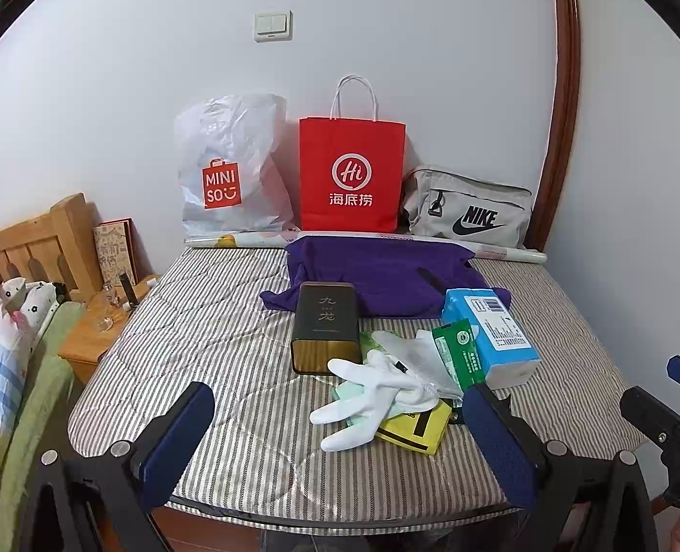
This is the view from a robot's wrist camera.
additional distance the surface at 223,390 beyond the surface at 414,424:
4.8 cm
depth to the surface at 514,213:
64.6 cm
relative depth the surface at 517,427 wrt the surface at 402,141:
-52.2 cm
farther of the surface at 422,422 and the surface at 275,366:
The surface at 275,366
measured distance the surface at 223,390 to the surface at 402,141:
58.0 cm
